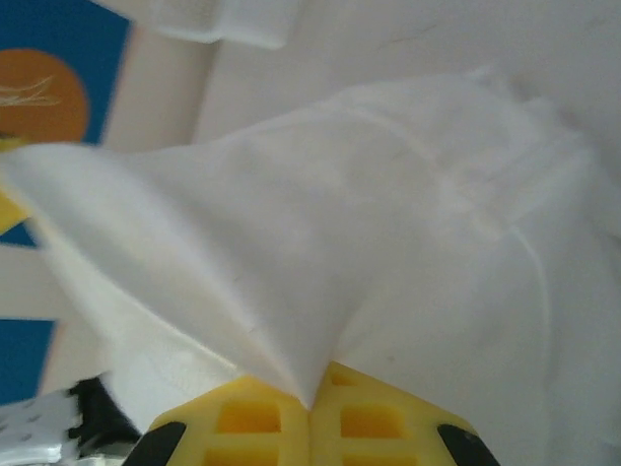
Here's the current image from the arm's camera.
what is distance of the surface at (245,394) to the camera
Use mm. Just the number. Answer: 73
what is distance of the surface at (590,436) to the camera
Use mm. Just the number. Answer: 209
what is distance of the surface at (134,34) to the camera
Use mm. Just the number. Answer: 666
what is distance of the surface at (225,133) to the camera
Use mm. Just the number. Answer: 611
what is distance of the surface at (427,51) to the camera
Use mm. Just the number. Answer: 349
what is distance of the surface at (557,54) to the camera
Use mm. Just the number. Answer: 266
